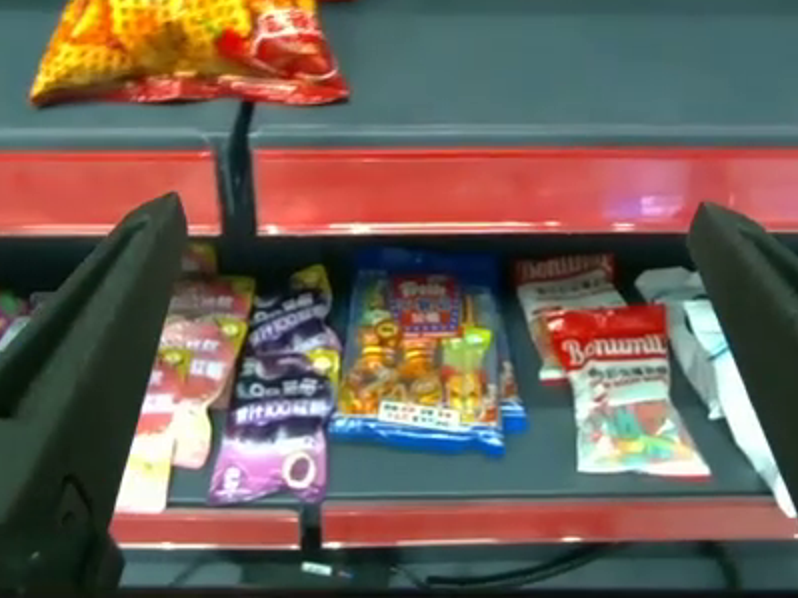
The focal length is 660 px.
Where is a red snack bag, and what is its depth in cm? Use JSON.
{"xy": [609, 341], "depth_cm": 63.8}
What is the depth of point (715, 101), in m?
0.309
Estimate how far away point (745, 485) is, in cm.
57.7
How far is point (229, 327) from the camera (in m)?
0.660
